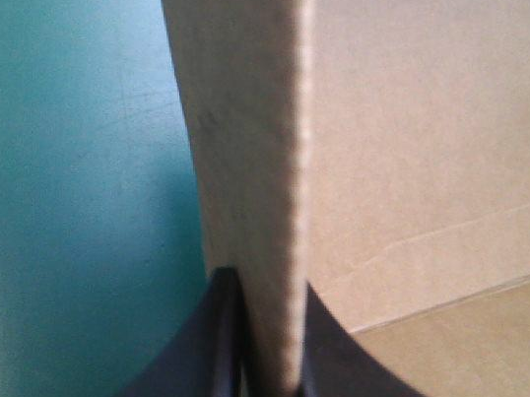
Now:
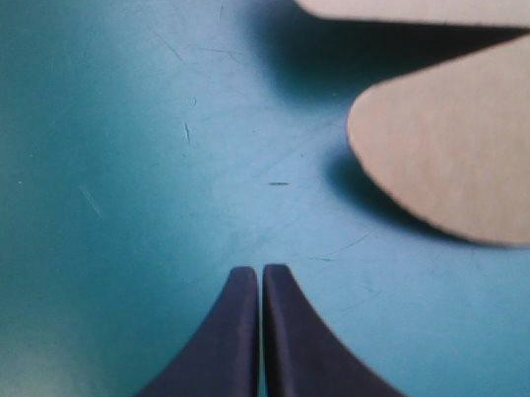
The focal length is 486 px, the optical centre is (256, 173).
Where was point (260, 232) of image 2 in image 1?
out of view
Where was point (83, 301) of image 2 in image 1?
out of view
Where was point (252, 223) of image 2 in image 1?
out of view
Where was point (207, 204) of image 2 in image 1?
out of view
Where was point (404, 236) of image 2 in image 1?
out of view
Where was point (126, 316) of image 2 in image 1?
out of view
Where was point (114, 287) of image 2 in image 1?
out of view
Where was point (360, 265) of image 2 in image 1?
out of view
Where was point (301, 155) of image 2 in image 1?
out of view
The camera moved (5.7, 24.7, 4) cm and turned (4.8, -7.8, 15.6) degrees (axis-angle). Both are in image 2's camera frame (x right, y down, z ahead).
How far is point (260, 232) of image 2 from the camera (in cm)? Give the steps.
Match in image 1: out of view, so can't triangulate
Estimated depth ≈ 24.0 cm
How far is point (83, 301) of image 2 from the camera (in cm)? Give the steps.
Match in image 1: out of view, so can't triangulate
Estimated depth ≈ 22.7 cm
